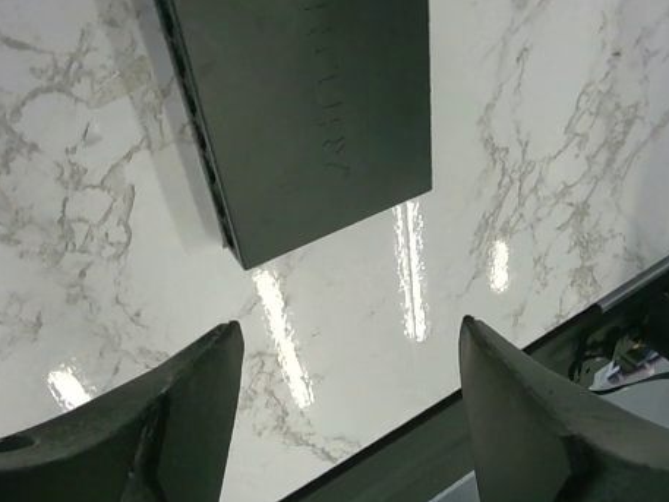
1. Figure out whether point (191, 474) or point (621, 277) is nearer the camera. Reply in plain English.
Point (191, 474), I think.
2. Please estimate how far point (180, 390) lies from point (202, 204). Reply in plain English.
Estimated: 15.7 cm.
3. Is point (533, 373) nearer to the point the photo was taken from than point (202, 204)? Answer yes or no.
yes
